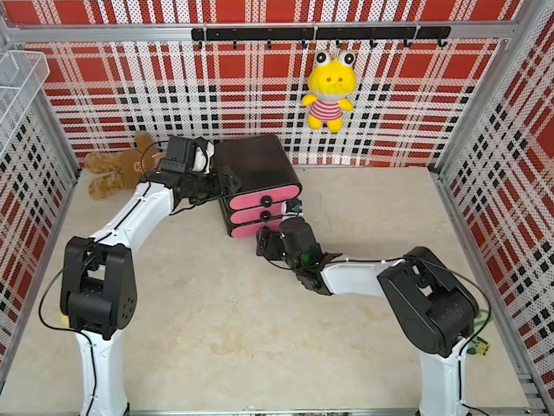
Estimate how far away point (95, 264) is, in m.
0.585
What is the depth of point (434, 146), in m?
1.221
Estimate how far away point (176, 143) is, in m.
0.769
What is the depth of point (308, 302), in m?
0.953
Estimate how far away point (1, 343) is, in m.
0.920
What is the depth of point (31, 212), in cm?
105.4
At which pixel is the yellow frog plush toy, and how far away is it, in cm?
(331, 79), 93.7 cm
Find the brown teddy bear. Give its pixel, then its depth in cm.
(114, 172), 114.8 cm
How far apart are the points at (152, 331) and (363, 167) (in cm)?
82.5
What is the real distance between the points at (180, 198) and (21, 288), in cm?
55.3
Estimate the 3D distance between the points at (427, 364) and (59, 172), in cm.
111.4
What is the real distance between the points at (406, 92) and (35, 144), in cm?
103.7
